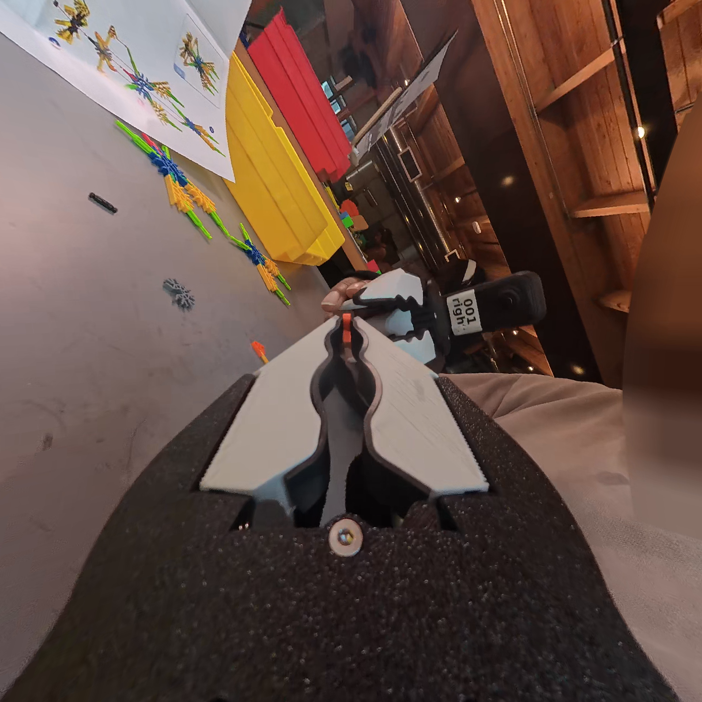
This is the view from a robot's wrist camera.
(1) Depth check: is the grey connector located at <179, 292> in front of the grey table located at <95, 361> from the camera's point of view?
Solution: No
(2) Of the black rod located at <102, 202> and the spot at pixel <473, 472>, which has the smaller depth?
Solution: The spot at pixel <473, 472>
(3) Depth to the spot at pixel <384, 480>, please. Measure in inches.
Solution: Approximately 2.8 in
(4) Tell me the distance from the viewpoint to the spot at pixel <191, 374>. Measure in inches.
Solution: Approximately 7.2 in
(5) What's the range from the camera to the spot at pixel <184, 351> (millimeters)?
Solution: Approximately 187 mm
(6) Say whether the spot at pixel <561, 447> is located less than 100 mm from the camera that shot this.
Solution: No
